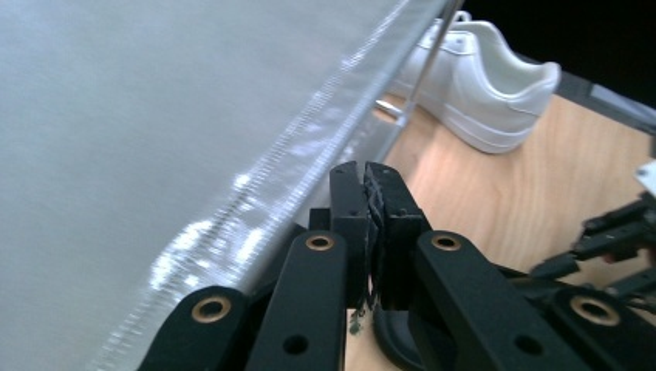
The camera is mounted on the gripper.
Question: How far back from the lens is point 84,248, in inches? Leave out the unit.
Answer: 5.1

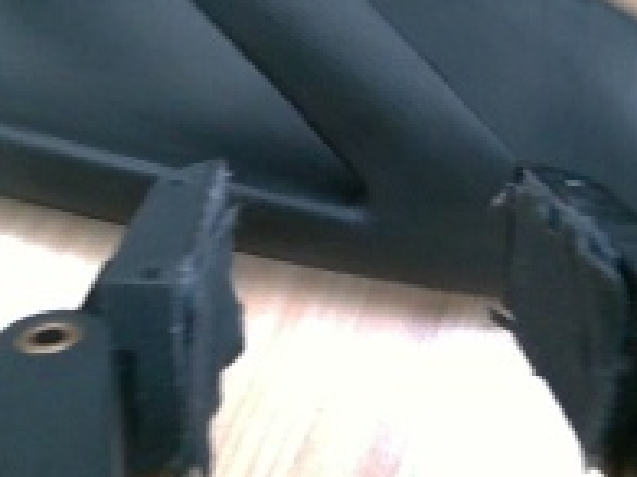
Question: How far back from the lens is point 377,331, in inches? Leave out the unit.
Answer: 6.7

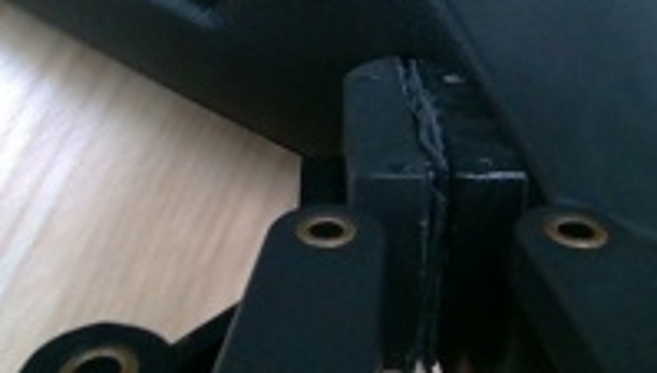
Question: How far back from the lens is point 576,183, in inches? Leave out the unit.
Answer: 5.7

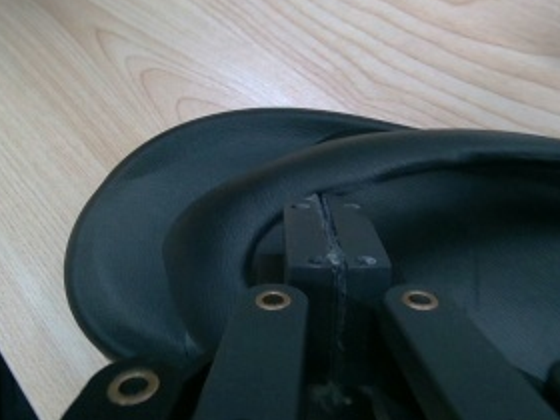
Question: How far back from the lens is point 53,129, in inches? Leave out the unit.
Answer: 8.6

